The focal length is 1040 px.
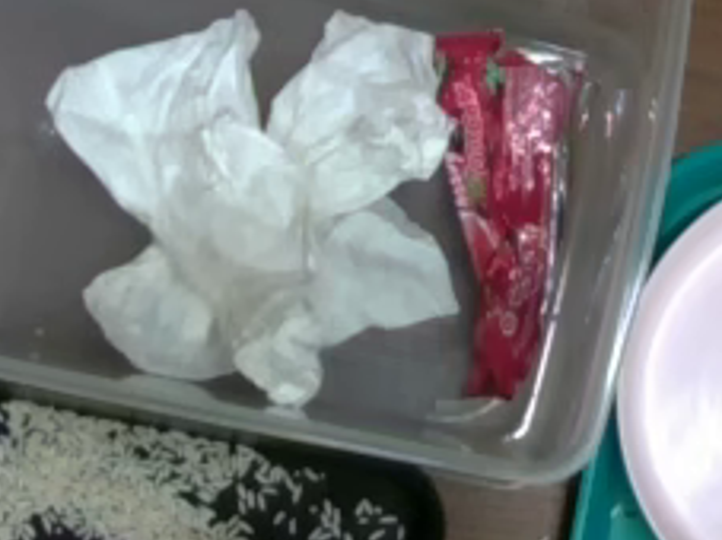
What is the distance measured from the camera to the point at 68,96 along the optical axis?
404 mm

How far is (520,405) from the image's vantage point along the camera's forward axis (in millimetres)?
382

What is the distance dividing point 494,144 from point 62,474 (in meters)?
0.202

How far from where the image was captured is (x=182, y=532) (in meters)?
0.397

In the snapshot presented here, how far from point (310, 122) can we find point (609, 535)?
192mm

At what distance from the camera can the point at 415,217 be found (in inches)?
15.58

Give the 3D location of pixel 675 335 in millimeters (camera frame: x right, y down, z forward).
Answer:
(125, 26, 395)

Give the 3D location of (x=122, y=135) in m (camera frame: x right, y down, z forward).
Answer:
(-0.084, -0.048, 0.398)

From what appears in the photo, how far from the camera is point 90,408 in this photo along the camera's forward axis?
40.6 centimetres

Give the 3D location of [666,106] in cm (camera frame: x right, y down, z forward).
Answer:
(9.5, -5.1, 31.5)

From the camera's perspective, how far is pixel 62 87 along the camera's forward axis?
0.405m

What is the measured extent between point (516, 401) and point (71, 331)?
0.168 metres

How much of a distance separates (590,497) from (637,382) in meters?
0.048

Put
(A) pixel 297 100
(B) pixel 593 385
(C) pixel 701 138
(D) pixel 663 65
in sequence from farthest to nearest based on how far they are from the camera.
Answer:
1. (C) pixel 701 138
2. (A) pixel 297 100
3. (B) pixel 593 385
4. (D) pixel 663 65

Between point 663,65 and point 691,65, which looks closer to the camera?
point 663,65

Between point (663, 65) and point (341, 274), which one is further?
point (341, 274)

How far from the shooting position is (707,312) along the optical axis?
1.299 feet

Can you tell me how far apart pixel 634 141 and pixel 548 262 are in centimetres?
5.7

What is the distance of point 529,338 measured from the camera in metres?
0.378

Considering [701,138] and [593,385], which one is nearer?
[593,385]

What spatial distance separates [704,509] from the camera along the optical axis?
385 mm

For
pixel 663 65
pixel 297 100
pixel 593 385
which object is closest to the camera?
pixel 663 65

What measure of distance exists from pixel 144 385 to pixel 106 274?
0.046 meters
